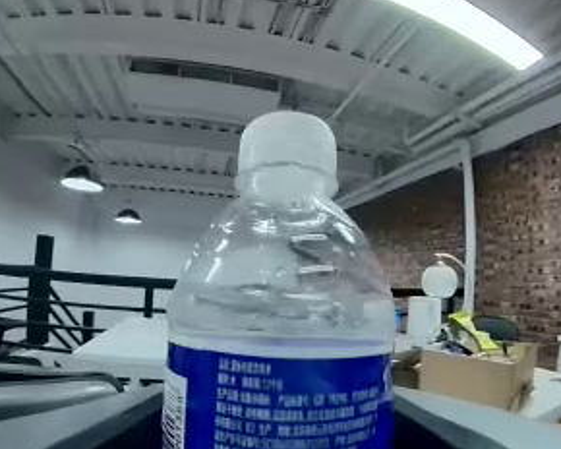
How much further away from here is point x=498, y=155 than point x=496, y=37? 1.20 m.
Next: depth of point x=78, y=72 minus depth of point x=41, y=16. 0.80 m.
what is distance between point x=496, y=37 and point x=515, y=225 1.70 m.
Depth reading at point x=443, y=47? 2.11 m.
